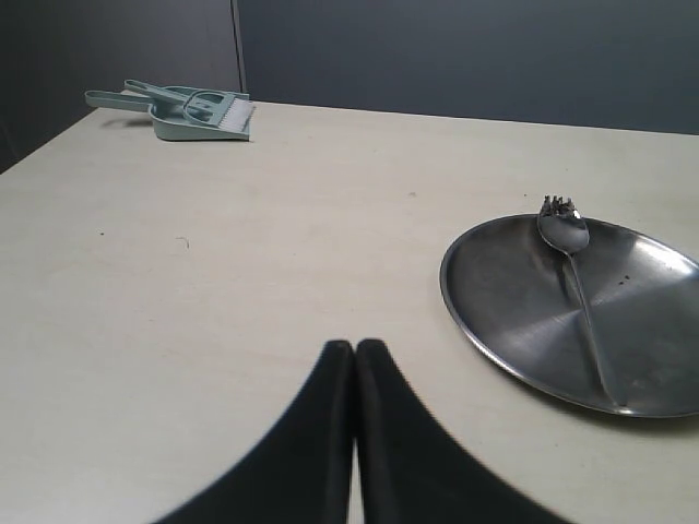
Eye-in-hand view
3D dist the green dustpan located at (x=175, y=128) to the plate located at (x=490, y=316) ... 40.0cm
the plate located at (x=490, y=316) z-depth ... 37.5cm
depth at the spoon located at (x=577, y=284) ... 39.9cm
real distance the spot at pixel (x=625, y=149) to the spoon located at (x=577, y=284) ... 27.7cm
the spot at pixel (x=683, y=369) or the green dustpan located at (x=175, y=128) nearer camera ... the spot at pixel (x=683, y=369)
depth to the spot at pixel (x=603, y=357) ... 34.6cm
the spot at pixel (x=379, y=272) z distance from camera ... 41.9cm
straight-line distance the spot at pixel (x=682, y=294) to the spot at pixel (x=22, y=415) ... 43.6cm
